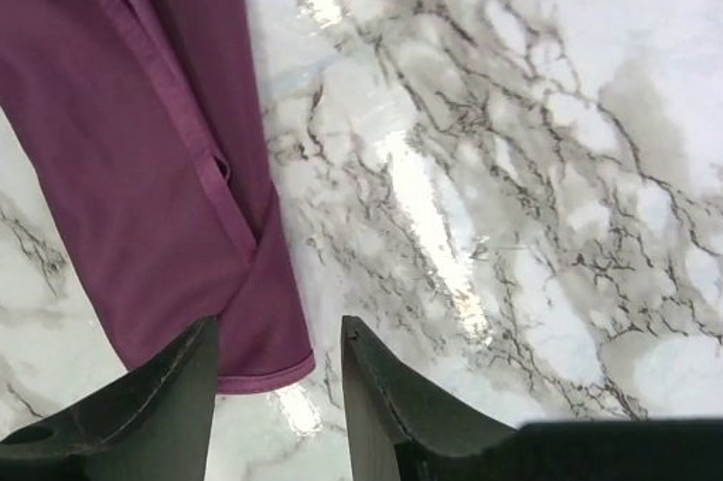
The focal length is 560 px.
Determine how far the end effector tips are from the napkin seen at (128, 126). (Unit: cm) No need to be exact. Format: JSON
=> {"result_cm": 10}
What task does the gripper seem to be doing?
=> Folding or picking up a cloth
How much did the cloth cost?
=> The photo can't tell us what the cloth cost.
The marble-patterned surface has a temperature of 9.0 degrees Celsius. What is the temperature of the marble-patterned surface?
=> 9.0 degrees Celsius
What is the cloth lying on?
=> The cloth is lying on a white and grey marble-patterned surface.
